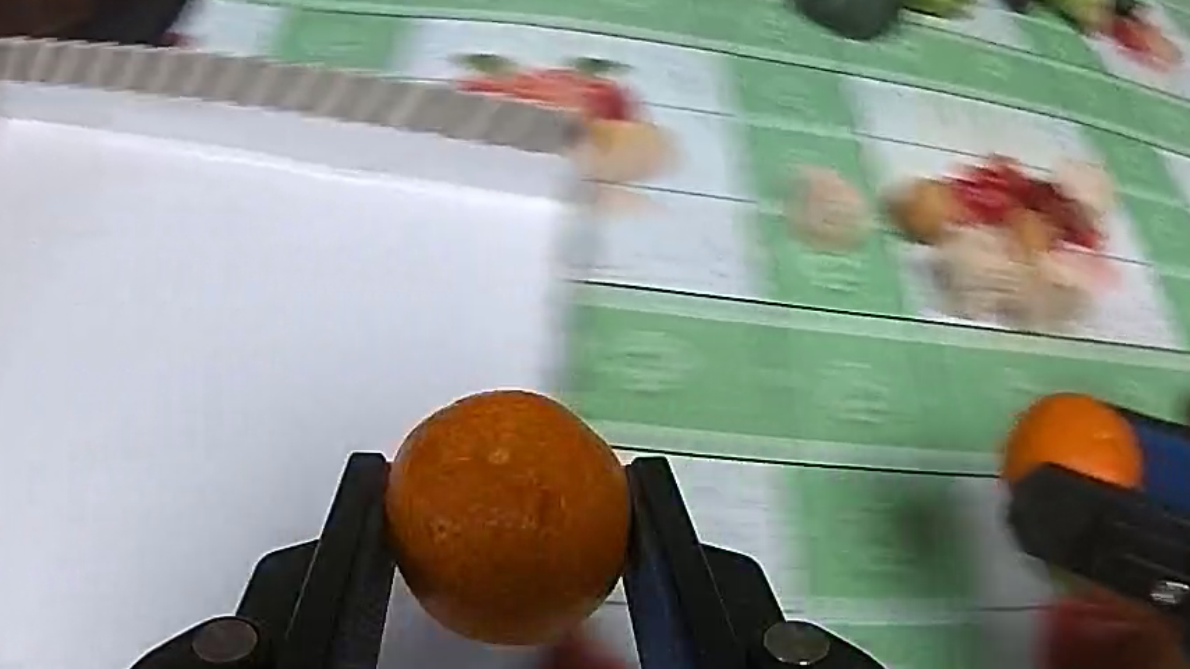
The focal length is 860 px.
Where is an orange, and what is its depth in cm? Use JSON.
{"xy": [510, 503], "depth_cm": 10.0}
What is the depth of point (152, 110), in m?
0.279
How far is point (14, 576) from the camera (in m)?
0.182
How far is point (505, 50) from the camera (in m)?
0.356
